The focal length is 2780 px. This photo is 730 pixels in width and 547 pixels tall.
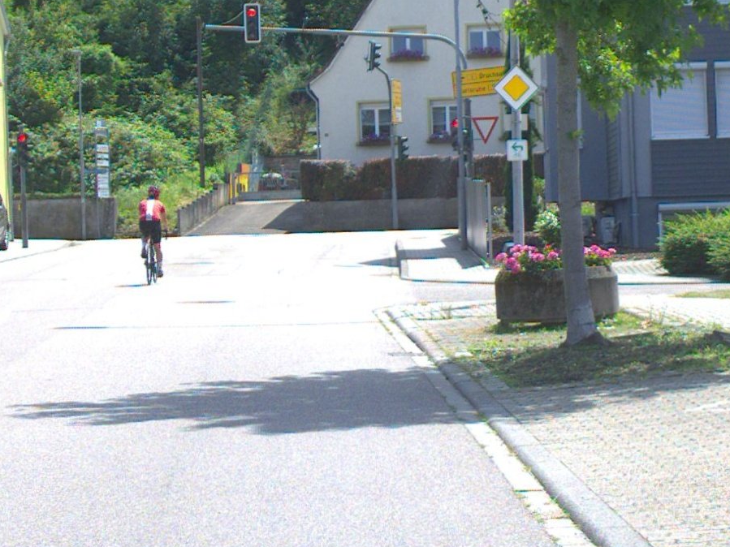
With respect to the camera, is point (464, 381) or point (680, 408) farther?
point (464, 381)

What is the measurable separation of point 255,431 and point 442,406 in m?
2.07

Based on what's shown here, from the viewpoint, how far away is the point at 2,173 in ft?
229

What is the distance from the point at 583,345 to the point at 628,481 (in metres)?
8.98

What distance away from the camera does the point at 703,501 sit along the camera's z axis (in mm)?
13020

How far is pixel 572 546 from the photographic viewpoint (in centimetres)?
1196

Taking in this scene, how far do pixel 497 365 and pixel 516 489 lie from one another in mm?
8296

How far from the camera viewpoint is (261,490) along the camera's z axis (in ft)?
46.4

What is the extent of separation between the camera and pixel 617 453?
50.7 ft

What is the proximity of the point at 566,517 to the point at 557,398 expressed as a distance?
6.08 m

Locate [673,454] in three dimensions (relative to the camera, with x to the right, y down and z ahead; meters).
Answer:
(1.68, 0.98, 15.21)

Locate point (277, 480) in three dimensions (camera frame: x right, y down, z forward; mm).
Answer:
(-455, 1074, 14493)

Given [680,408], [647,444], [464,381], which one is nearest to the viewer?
[647,444]

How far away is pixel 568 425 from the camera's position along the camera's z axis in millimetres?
17338

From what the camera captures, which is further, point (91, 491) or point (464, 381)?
point (464, 381)

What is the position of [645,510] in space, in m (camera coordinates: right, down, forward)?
(1.29, 1.09, 12.89)

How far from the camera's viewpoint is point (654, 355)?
2146 centimetres

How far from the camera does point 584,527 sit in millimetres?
12700

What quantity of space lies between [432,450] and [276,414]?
2775 millimetres

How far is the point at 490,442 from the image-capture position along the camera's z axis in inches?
657

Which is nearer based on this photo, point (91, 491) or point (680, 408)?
point (91, 491)

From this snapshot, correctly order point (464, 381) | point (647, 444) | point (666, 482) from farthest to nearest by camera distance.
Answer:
point (464, 381) → point (647, 444) → point (666, 482)

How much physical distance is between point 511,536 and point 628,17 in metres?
10.1
